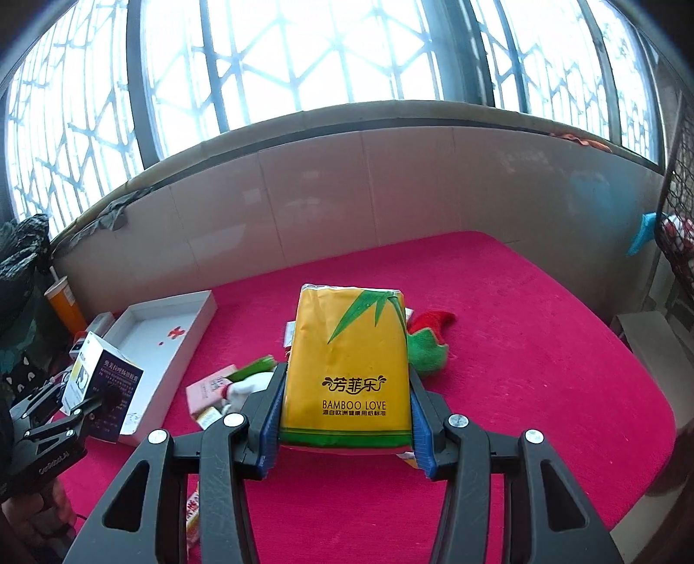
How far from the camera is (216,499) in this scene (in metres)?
0.043

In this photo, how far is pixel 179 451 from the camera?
6.1cm

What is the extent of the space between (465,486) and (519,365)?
10.18 inches

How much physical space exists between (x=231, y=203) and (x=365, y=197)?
0.855 feet

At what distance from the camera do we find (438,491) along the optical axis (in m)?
0.162

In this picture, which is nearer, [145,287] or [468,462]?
[468,462]

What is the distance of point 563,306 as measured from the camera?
293 mm

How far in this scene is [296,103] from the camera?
53.9 cm

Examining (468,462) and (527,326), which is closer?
(468,462)

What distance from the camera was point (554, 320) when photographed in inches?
10.97

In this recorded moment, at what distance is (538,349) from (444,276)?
0.203 meters

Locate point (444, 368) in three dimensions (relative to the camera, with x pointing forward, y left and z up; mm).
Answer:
(269, -110, -76)

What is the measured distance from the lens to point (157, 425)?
244 mm

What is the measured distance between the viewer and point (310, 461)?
0.682 feet

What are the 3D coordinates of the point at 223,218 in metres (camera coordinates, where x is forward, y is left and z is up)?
(0.471, 0.235, 0.160)

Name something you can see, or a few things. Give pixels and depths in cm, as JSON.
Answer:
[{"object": "cloth-covered table", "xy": [521, 347], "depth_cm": 26.2}, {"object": "yellow Bamboo Love tissue pack", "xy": [347, 360], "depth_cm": 9.8}]

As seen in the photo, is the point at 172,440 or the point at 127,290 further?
the point at 127,290

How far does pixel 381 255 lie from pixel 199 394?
15.79 inches
